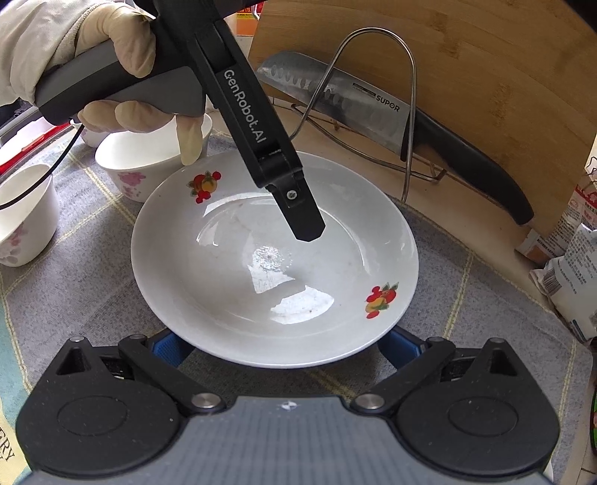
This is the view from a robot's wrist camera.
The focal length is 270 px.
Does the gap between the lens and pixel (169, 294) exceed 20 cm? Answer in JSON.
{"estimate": false}
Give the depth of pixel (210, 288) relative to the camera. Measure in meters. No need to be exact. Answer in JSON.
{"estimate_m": 0.16}
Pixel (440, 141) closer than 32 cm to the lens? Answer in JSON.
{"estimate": true}
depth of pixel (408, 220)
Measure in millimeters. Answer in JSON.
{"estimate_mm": 223}
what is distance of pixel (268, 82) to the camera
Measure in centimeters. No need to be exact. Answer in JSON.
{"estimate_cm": 26}
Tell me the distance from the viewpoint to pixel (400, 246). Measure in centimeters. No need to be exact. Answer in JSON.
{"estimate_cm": 15}
